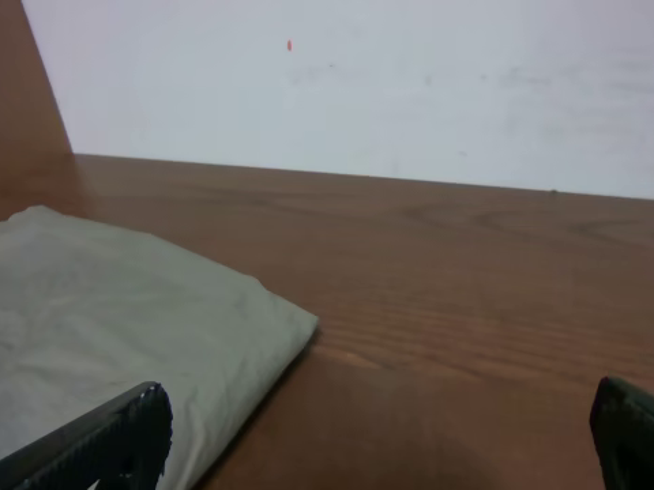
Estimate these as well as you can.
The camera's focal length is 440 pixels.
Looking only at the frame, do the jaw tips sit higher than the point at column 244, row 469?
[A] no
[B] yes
B
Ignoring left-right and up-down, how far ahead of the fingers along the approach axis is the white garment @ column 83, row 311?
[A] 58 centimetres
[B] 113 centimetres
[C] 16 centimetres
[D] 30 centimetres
C
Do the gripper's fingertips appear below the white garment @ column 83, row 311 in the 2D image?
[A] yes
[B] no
A
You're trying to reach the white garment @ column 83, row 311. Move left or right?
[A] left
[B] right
A
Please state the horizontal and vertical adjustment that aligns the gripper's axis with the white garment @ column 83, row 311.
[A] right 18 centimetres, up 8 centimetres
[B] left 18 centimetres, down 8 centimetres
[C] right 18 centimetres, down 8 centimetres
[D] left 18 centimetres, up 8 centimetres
B
